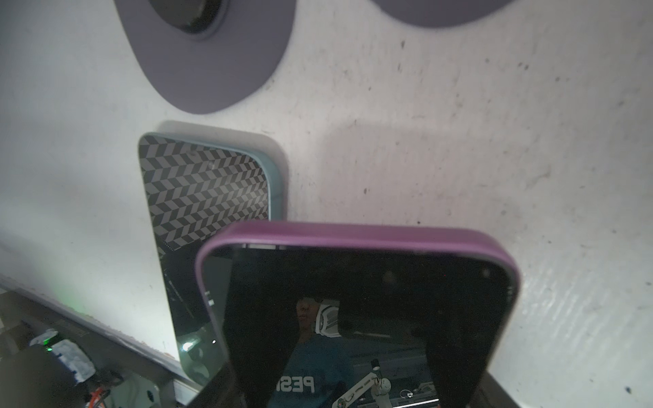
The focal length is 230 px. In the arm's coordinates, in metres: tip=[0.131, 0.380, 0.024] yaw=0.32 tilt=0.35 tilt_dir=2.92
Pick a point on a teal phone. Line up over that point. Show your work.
Teal phone: at (201, 184)
Spot straight below the gripper: (342, 342)
Error right in the image: about -0.069 m
Error up in the image: about 0.058 m
Image right, in the arm's axes = (cos(yaw), sin(yaw)) = (cos(0.32), sin(0.32)) = (0.949, 0.315)
Image up, in the arm's axes = (-sin(yaw), cos(yaw)) = (-0.315, 0.949)
Move = error right * image right + error up * image up = -0.069 * (0.949, 0.315) + 0.058 * (-0.315, 0.949) = (-0.084, 0.033) m
Target = tip + move = (0.131, 0.380) + (-0.084, 0.033) = (0.047, 0.413) m
Distance to move = sqrt((-0.084)^2 + 0.033^2) = 0.090 m
Lined up before the move (within 0.02 m)? 0.090 >= 0.02, so no
